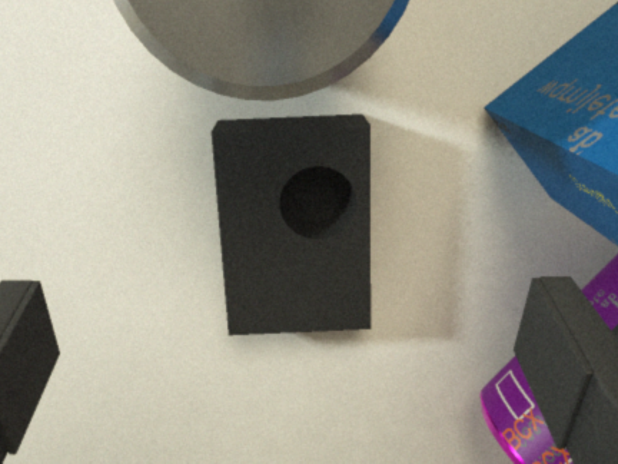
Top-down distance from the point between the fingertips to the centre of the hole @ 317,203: 1.8 cm
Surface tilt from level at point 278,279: 0°
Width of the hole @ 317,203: 3.1 cm
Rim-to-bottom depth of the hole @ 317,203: 2.1 cm
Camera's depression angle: 69°
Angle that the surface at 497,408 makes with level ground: 85°
